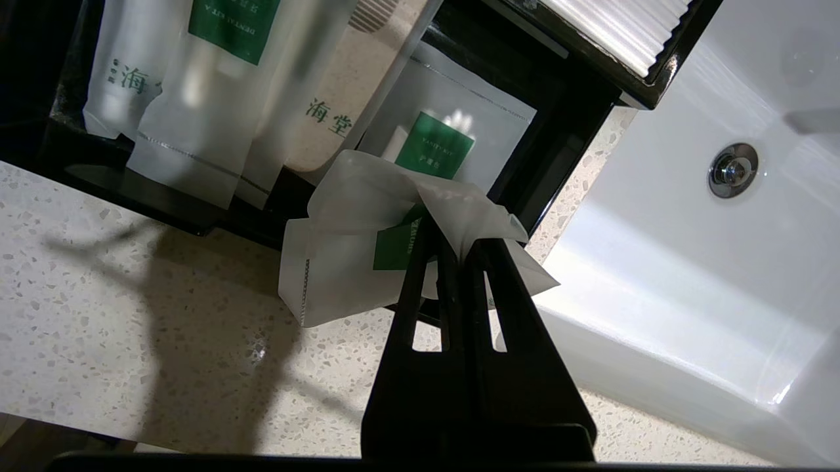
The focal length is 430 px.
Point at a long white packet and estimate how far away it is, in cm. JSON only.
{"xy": [141, 25], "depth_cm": 15.5}
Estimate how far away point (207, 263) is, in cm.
21.8
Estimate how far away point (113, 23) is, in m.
0.155
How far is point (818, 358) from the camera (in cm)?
50.4
